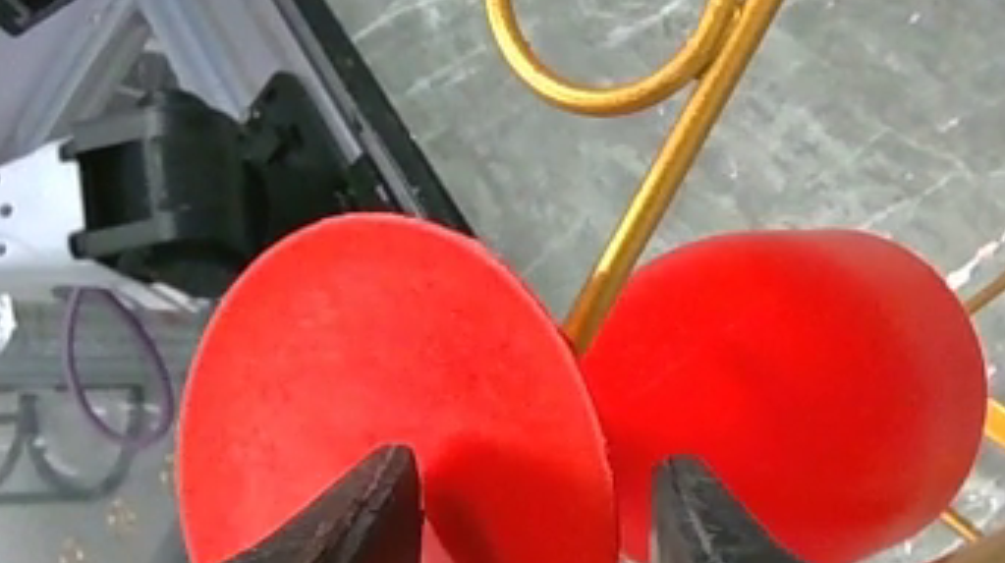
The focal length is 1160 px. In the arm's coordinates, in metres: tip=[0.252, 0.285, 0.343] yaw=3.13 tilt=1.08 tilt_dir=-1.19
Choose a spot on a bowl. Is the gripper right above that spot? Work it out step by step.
Bowl: at (794, 396)
Spot straight below the gripper: (555, 458)
Gap right in the image ≈ -0.006 m, after correcting for the viewing angle (in raw pixels, the point is right of the landing spot)
Gap up in the image ≈ 0.009 m
Image right, in the arm's axes = (cos(yaw), sin(yaw)) = (cos(3.13), sin(3.13)) = (-1.000, 0.012)
Image up, in the arm's axes = (-sin(yaw), cos(yaw)) = (-0.012, -1.000)
Move = gap right * image right + gap up * image up = -0.006 * (-1.000, 0.012) + 0.009 * (-0.012, -1.000) = (0.006, -0.009) m
Goal = tip + move = (0.252, 0.285) + (0.006, -0.009) = (0.258, 0.276) m
Distance to move = sqrt(0.006^2 + (-0.009)^2) = 0.011 m
Lined up (within 0.02 m)? 0.011 < 0.02, so yes
